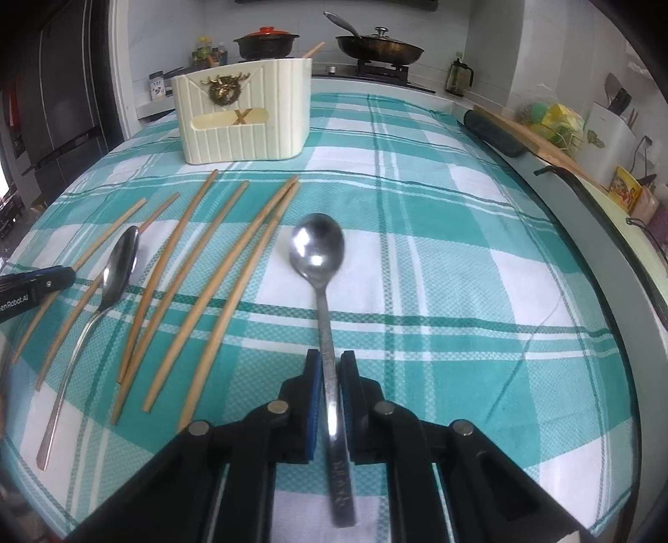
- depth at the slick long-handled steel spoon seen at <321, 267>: 158 millimeters.
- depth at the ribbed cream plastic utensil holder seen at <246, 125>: 231 millimeters.
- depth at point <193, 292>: 148 millimeters.
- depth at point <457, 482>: 45 millimeters.
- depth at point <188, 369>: 117 millimeters.
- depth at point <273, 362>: 124 millimeters.
